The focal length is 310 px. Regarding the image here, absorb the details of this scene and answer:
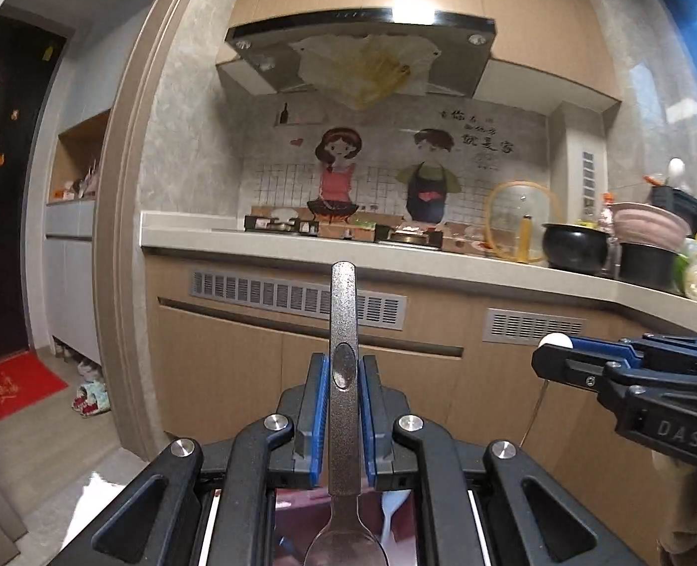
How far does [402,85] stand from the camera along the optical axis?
96.7cm

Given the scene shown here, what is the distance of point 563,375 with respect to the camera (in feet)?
0.384

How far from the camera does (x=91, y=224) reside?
1.068 metres

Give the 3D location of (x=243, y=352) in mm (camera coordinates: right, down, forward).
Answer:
(-286, 189, 789)

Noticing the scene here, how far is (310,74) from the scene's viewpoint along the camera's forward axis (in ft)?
3.326

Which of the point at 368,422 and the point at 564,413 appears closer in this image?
the point at 368,422

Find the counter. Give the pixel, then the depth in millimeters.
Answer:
(397,265), 656 millimeters

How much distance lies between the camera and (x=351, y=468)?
0.093 meters

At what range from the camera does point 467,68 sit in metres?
0.860

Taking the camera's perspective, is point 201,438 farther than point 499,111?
No

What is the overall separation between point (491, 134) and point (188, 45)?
4.104 ft

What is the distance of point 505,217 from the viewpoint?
1.130 m

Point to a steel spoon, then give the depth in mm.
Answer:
[343, 449], 96 mm

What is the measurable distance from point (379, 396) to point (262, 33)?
1.116 m

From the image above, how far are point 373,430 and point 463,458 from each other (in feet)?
0.081

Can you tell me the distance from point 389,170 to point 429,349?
80.5cm

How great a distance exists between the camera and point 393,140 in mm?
1187

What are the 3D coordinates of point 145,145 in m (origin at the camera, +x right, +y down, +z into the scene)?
(-0.621, -0.422, 0.718)

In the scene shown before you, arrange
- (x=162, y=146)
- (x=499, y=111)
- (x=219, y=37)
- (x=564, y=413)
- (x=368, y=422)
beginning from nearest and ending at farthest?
(x=368, y=422), (x=564, y=413), (x=162, y=146), (x=219, y=37), (x=499, y=111)
